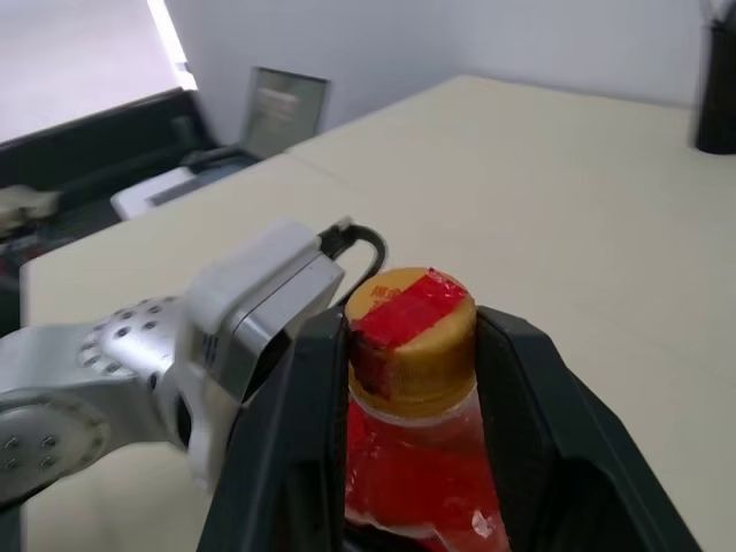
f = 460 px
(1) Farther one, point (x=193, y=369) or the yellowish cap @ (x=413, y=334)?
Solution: point (x=193, y=369)
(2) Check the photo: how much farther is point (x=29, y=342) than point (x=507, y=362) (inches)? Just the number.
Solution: 4.6
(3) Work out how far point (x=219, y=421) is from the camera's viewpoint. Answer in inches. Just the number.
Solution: 6.4
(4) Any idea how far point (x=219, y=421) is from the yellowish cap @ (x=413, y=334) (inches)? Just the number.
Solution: 4.1
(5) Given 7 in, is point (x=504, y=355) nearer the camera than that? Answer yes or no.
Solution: Yes
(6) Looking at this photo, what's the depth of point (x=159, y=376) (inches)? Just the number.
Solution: 7.0
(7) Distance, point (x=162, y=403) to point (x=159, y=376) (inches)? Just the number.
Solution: 0.5
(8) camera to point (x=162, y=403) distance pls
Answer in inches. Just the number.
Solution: 7.1
